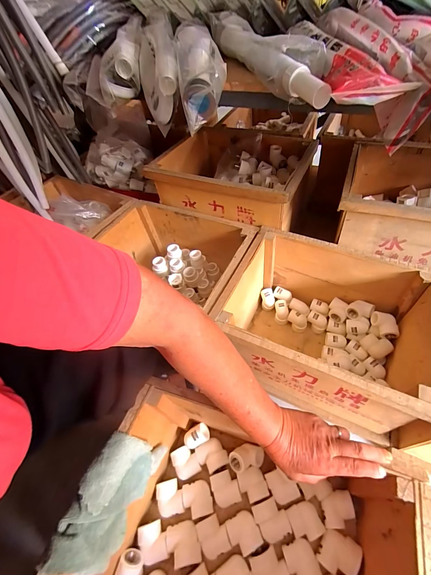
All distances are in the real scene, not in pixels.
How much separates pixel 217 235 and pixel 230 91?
1.116 feet

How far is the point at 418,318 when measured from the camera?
0.529 m

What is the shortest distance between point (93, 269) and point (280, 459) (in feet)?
1.086

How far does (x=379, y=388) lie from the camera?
0.378 meters

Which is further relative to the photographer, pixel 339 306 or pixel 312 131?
pixel 312 131

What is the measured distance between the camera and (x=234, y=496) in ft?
1.714

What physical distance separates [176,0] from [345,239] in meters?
0.890

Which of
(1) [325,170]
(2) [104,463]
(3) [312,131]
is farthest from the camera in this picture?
(3) [312,131]

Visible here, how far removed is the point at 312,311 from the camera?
71.0 centimetres

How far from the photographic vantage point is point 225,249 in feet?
2.530

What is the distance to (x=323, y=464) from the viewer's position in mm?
323

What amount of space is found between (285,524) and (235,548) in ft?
0.331

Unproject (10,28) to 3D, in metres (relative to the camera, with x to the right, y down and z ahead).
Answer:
(-0.386, -0.497, 0.501)

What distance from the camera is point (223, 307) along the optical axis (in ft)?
1.678

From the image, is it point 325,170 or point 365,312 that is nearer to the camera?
point 365,312

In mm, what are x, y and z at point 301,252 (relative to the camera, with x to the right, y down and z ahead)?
(224, -95, 626)

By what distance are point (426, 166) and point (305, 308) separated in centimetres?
50.9

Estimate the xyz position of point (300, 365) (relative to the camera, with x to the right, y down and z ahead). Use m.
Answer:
(0.148, 0.130, 0.427)

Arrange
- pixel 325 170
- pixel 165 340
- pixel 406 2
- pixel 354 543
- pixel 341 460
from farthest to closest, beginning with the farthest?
1. pixel 325 170
2. pixel 406 2
3. pixel 354 543
4. pixel 341 460
5. pixel 165 340

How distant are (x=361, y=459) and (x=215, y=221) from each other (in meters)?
0.591

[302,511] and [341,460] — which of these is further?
[302,511]

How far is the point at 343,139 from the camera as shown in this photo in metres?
0.689

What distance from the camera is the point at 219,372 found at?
27.3 centimetres
